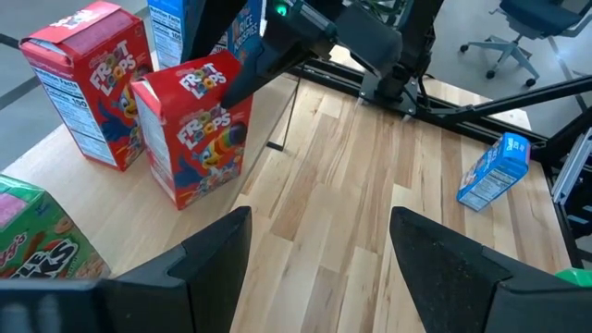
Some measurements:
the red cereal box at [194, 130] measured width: 3.3 inches
